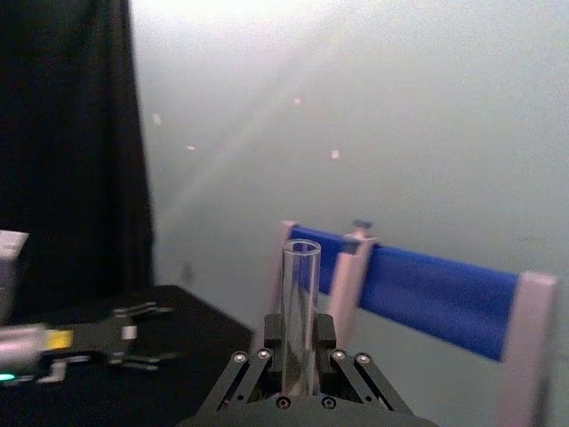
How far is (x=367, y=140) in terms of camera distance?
18.84 inches

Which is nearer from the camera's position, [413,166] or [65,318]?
[413,166]

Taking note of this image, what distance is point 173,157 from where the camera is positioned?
90.1 centimetres

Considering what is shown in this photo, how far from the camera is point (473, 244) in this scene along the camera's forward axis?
39.2 centimetres

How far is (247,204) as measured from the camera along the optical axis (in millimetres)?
695

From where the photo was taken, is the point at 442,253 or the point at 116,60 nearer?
the point at 442,253

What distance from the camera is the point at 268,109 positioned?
619 mm

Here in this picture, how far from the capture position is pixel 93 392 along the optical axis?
52.9 centimetres

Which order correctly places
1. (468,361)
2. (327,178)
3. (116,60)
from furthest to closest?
(116,60)
(327,178)
(468,361)

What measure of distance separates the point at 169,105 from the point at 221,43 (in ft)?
0.858

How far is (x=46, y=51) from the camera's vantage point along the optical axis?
86.9cm

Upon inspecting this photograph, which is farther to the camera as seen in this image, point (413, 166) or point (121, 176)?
point (121, 176)

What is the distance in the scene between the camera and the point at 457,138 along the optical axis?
0.392 metres

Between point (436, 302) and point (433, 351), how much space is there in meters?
0.172

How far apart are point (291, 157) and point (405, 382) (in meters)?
0.378

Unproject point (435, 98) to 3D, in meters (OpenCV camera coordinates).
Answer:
(0.178, -0.134, 0.405)

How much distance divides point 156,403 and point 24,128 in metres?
0.747

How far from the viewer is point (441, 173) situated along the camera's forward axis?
0.410 meters

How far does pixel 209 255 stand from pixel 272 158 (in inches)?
12.62

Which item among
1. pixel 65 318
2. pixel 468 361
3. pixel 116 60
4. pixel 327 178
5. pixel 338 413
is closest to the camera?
pixel 338 413

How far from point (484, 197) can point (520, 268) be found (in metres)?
0.081

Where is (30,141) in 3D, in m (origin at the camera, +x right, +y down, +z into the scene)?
(-0.626, -0.179, 0.862)

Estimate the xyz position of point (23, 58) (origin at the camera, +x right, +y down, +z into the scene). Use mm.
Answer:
(-627, -376, 840)
